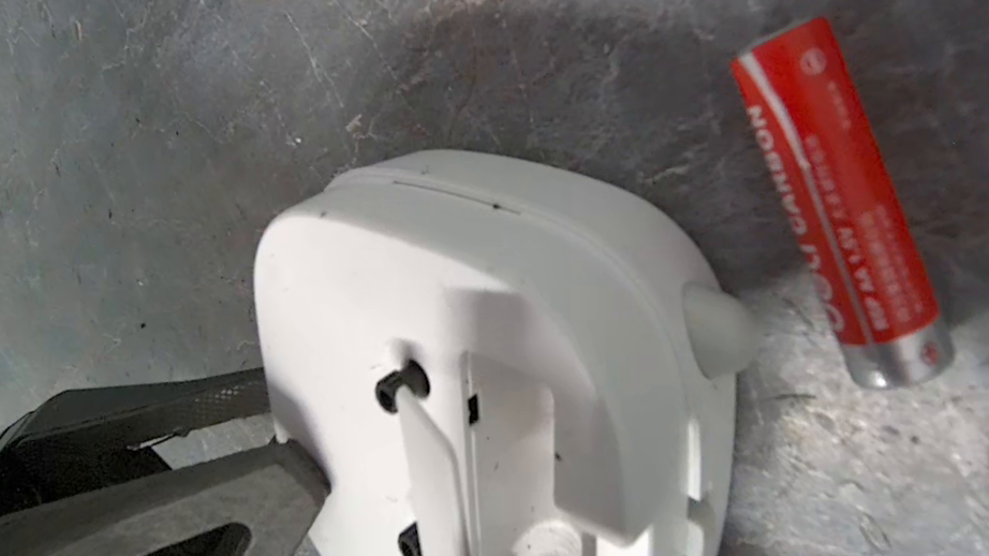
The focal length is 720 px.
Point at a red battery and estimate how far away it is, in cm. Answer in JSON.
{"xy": [807, 115], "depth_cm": 9.5}
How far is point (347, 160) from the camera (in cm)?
17.8
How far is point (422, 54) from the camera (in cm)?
15.3
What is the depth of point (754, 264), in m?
0.119
